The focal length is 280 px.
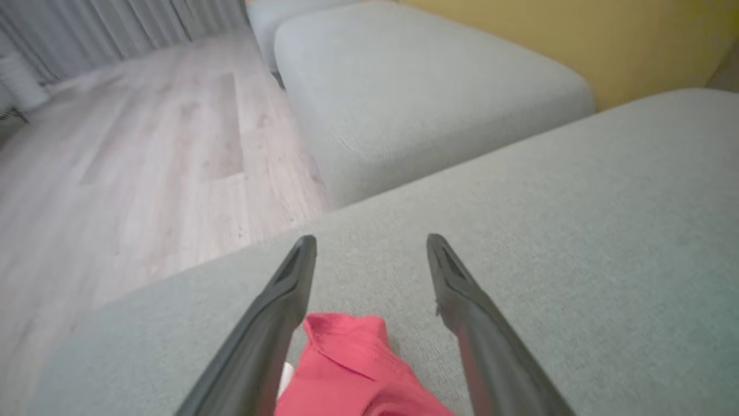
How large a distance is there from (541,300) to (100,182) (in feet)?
5.17

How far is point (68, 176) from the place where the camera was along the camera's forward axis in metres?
1.21

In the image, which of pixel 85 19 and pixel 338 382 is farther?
pixel 85 19

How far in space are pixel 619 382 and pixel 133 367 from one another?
388 millimetres

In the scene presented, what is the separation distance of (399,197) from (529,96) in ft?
1.28

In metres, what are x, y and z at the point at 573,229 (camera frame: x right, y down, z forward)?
(0.197, 0.008, 0.269)

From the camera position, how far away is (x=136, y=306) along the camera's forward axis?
286 millimetres

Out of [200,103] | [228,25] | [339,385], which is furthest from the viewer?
[228,25]

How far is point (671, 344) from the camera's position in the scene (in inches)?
7.58

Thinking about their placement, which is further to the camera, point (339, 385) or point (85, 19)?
point (85, 19)

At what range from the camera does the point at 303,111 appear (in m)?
0.74

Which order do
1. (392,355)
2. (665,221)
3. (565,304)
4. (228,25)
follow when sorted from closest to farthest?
1. (392,355)
2. (565,304)
3. (665,221)
4. (228,25)

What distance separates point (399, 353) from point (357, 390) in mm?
65

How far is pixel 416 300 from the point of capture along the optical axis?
0.24 metres

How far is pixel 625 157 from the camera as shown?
1.097ft

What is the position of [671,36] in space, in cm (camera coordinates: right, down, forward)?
(55.9, -34.2, 48.0)

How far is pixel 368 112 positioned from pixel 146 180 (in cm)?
105.3

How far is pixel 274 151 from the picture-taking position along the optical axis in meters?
1.12

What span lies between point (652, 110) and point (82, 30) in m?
3.73

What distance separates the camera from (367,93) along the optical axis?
0.57 m

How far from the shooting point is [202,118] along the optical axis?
1410 mm

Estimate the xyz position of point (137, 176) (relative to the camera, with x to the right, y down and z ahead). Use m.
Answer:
(-0.951, -0.183, 1.128)

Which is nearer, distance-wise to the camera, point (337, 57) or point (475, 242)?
point (475, 242)
